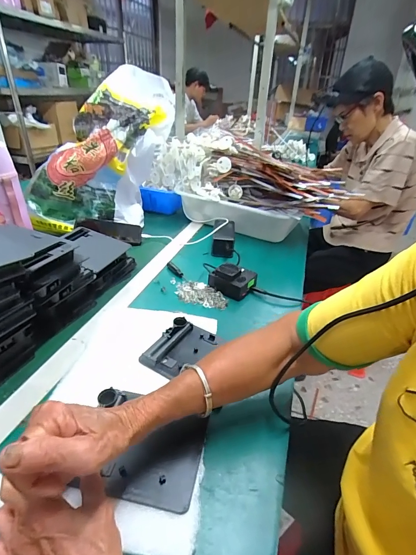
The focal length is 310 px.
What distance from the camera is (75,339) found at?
48.8 cm

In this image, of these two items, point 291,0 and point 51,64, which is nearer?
point 291,0

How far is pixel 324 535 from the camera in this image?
0.47 metres

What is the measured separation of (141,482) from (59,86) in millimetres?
2381

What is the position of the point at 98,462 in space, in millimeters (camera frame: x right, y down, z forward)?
(-82, 138, 234)

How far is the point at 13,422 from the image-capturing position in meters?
0.36

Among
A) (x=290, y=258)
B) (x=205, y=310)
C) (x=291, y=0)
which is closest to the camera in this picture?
(x=205, y=310)

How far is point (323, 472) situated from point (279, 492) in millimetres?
277

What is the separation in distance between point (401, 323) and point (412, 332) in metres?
0.01

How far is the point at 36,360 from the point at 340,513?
45.1 centimetres

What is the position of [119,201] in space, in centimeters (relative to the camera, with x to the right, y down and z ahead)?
(-23.9, -20.3, 84.2)

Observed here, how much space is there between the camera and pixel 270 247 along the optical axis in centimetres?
83.0

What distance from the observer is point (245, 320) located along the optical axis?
55.7 cm

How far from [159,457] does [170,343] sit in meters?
0.15

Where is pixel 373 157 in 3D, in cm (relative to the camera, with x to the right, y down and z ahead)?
(58.9, -42.6, 111.8)

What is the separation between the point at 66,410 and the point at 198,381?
125mm

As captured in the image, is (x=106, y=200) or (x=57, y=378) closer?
(x=57, y=378)

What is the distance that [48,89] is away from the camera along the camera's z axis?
1981 millimetres

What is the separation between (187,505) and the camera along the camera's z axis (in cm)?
29.5

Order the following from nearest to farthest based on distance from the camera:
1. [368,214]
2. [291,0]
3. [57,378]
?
[57,378] → [368,214] → [291,0]

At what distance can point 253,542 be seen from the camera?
0.916 ft

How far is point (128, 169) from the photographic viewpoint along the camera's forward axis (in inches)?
32.76
